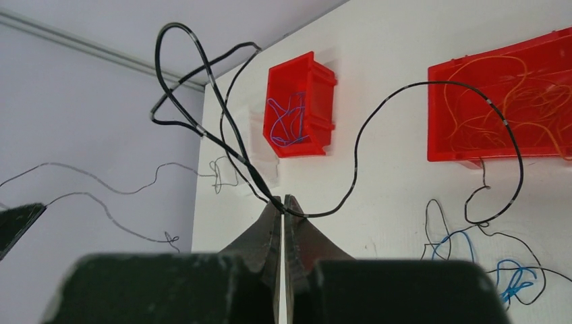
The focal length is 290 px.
Query: Estimate the real-world distance between the surface at [483, 153] and the surface at [244, 19].
Result: 58.1 centimetres
Query: If you measured from the camera, would the surface at [244, 19] or the surface at [295, 220] be closer?
Result: The surface at [295, 220]
Query: Which object lies further away from the lens, the surface at [173, 79] or the surface at [219, 207]?
Result: The surface at [173, 79]
Query: Less than 20 centimetres between the lens and the surface at [458, 62]? Yes or no?
Result: No
Query: I'd like to know the distance between the surface at [173, 79] and the surface at [295, 220].
Result: 95.0 centimetres
Query: distance from camera to the surface at [59, 45]?
Result: 75.1 centimetres
